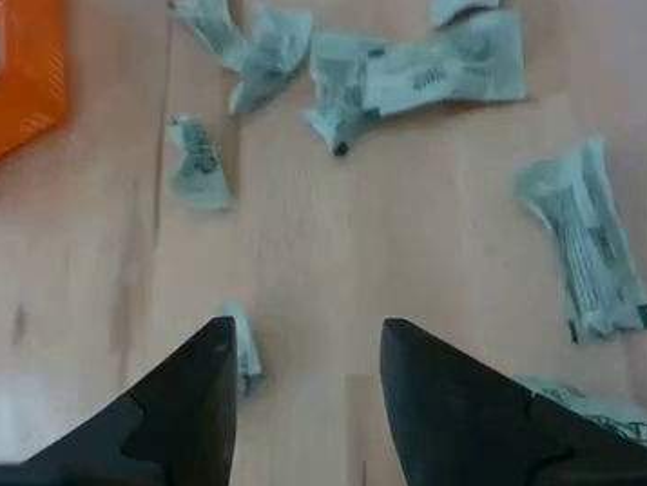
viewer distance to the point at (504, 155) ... 21.3 centimeters.
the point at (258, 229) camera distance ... 24.3 centimeters.
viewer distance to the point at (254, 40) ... 26.7 centimeters.
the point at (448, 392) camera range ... 7.9 centimeters.
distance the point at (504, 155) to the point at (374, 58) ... 6.8 centimeters.
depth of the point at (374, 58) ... 24.2 centimeters.
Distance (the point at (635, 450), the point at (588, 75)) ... 17.6 centimeters.
